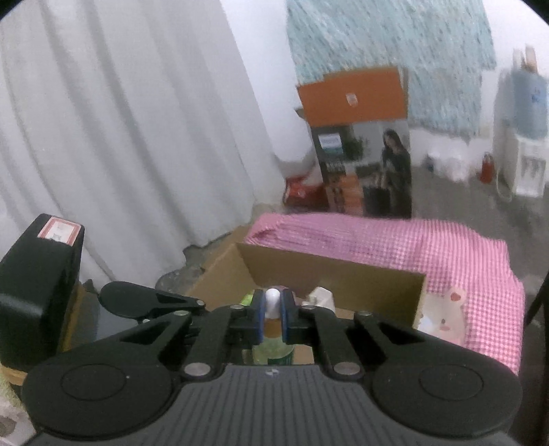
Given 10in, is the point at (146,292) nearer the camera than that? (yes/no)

Yes

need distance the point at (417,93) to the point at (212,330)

Straight-line distance, the point at (417,93) to the point at (212,330): 63in.

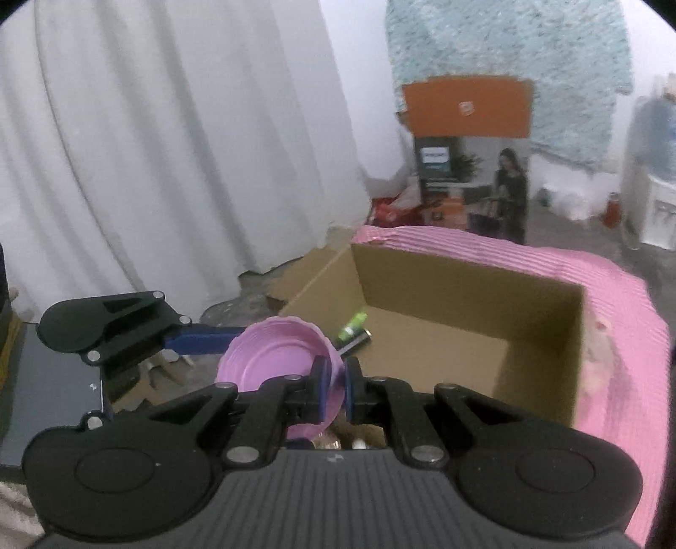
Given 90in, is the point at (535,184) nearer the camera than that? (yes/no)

Yes

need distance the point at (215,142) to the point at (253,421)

Straight-line distance, the point at (215,142) to the point at (253,421): 47in.

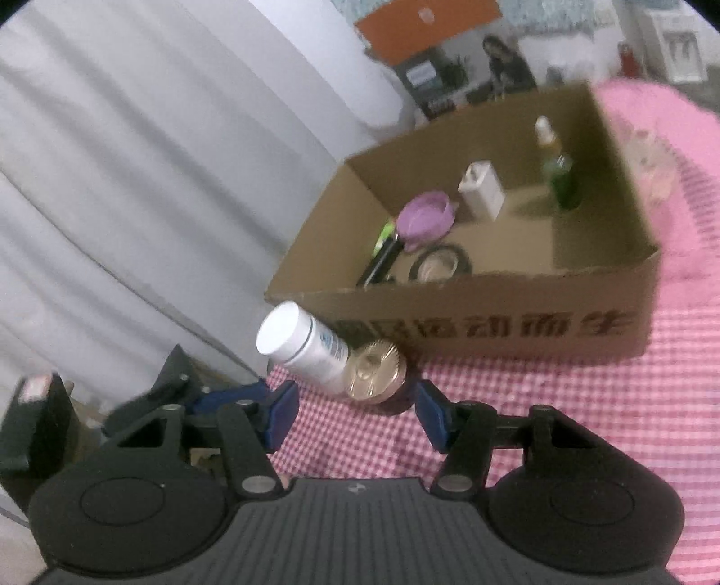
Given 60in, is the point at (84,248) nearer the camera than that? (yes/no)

Yes

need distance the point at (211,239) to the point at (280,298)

Straight-line distance, the point at (211,239) to the point at (280,298): 38in.

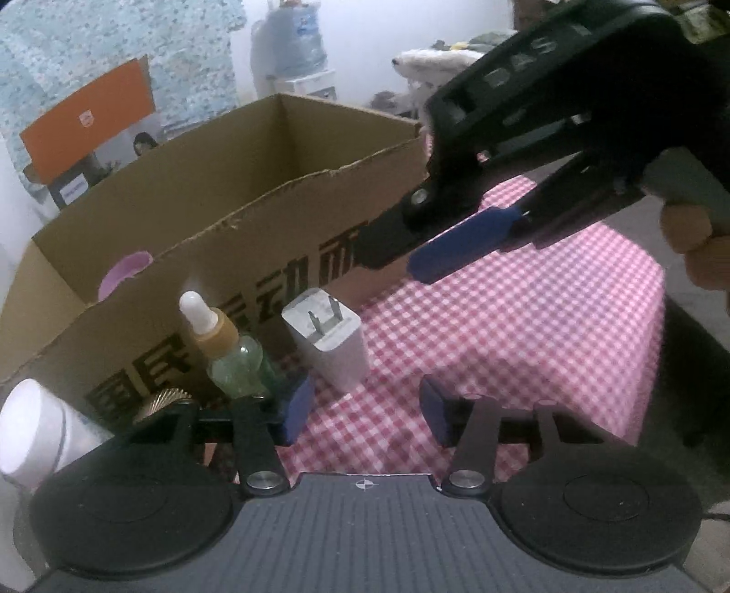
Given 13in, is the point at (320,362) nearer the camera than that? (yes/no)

Yes

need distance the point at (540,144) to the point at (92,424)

Straight-line distance, the point at (540,144) to the point at (92,424): 9in.

